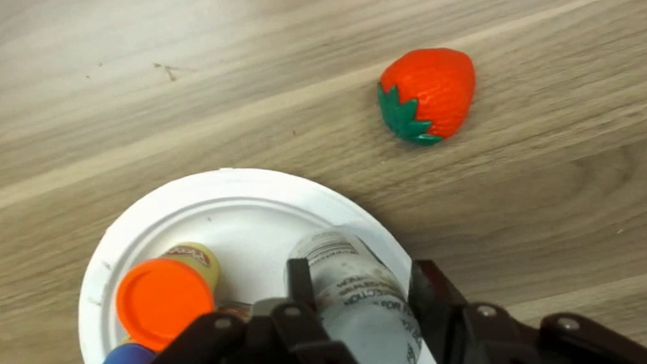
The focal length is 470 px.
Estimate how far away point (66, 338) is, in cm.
31.7
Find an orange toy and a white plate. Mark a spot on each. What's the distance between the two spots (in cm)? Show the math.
Orange toy: at (432, 93), depth ≈ 21.2 cm
White plate: at (251, 184), depth ≈ 25.4 cm
Offset across the image ≈ 9.3 cm
Depth offset = 25.4 − 21.2 = 4.2 cm
Distance = √(offset across the image² + depth offset²) = √(9.3² + 4.2²) = 10.2 cm
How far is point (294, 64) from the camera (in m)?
0.254
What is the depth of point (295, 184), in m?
0.252
